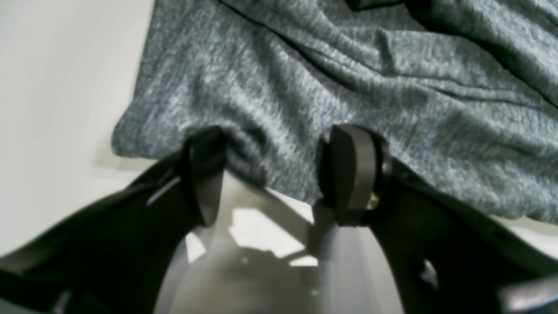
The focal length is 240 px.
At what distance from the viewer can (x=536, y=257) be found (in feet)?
0.154

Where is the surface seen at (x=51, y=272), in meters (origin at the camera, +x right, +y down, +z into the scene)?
(-0.043, 0.021, 0.043)

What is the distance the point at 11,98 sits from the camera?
0.108 meters

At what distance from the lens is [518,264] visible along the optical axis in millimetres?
45

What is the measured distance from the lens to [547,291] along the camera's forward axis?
41 mm

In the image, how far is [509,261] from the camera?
0.046 m

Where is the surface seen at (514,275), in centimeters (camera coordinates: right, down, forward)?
(4.4, 2.2, 4.4)

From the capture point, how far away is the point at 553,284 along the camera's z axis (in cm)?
4.2

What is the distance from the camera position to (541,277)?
1.66 inches

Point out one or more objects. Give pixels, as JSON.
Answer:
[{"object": "pale table", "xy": [56, 87]}, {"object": "grey T-shirt", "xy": [348, 79]}]

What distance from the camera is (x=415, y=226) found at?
67mm
